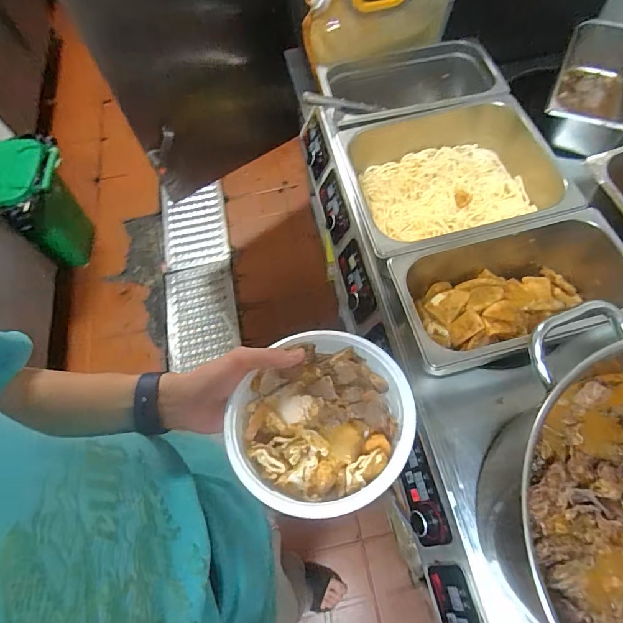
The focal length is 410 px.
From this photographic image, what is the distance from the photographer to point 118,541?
0.916ft

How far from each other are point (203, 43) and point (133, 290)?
3.398ft

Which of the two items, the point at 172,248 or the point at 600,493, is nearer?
the point at 600,493

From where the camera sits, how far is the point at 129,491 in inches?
12.53

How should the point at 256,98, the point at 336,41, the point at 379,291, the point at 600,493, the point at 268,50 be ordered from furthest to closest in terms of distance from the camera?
the point at 256,98 > the point at 268,50 > the point at 336,41 > the point at 379,291 > the point at 600,493

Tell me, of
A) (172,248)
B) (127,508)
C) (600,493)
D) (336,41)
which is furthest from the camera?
(172,248)

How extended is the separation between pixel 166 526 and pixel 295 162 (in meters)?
1.903

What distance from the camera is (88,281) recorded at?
6.435 feet

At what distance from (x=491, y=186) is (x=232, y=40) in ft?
4.180

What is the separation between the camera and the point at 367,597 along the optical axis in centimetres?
122.9

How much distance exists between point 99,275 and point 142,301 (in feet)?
1.107

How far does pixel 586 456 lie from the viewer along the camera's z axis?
1.496 ft

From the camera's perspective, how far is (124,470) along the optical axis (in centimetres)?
32.2

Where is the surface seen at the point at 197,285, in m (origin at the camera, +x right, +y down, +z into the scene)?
(-0.500, -0.120, 1.845)

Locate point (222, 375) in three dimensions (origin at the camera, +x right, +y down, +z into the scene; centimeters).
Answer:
(-8.2, 5.9, 38.9)

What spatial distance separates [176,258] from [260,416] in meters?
1.676

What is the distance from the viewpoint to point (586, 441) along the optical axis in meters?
0.470

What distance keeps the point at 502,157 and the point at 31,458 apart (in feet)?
2.599

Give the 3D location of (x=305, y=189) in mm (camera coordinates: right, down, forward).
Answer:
(-25, -596, 1996)

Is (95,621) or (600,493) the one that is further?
(600,493)

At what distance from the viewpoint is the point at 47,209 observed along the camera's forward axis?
1.553 m

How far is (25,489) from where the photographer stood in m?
0.225

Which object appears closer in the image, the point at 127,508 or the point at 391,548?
the point at 127,508
